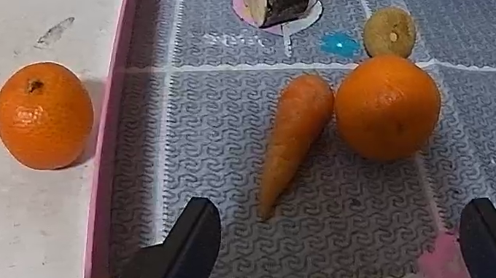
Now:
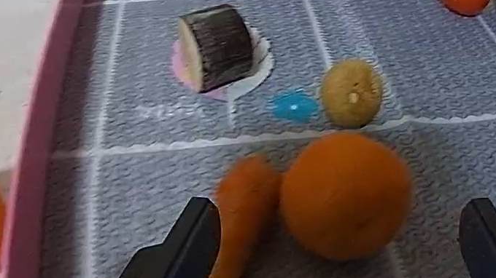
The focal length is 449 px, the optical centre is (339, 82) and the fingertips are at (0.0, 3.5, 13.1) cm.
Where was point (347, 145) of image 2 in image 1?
[390, 67]
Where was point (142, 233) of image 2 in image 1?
[210, 134]
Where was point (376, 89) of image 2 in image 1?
[411, 33]
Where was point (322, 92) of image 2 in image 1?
[363, 34]
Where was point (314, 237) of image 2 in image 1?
[359, 142]
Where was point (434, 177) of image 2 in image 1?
[455, 108]
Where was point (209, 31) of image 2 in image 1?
out of view
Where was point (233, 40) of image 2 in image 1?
out of view
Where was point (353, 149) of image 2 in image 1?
[394, 70]
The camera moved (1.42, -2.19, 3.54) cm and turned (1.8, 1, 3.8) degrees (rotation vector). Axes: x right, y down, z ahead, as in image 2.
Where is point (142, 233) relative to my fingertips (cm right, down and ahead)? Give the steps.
Same point in image 1: (210, 134)
Lens distortion: too large to triangulate
Depth by eye: about 13.7 cm
Right of the camera: about -6.8 cm
Down from the camera: about 5.2 cm
Offset = (right, down, depth) - fingertips = (-6.8, 5.2, 13.7) - (0.0, 3.5, 13.1) = (-6.8, 1.7, 0.6) cm
Would the fingertips close on that exact spot? no
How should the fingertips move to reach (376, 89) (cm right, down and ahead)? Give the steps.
Same point in image 1: (411, 33)
Lens distortion: small
Without the rotation = (411, 33) rotated by (-1.8, -1, -3.8) degrees = (400, 43)
Shift in y = 43 - 89 = -46 px
Pixels from centre = 43 - 82 = -39 px
Depth = (focal length * move down - pixels from centre * move ahead) / shift = (449 * (-2.19) - (-39) * 3.54) / (-46) = (-983.31 - (-138.06)) / (-46) = -845.25 / (-46) = 18.4 cm
Right of the camera = (x - centre x) * depth / focal length = (376 - 339) * 18.4 / 449 = 1.5 cm
Down from the camera = (y - centre y) * depth / focal length = (89 - 82) * 18.4 / 449 = 0.3 cm
Offset = (right, down, depth) - fingertips = (1.5, 0.3, 18.4) - (0.0, 3.5, 13.1) = (1.5, -3.2, 5.3) cm
Would the fingertips close on that exact spot? no
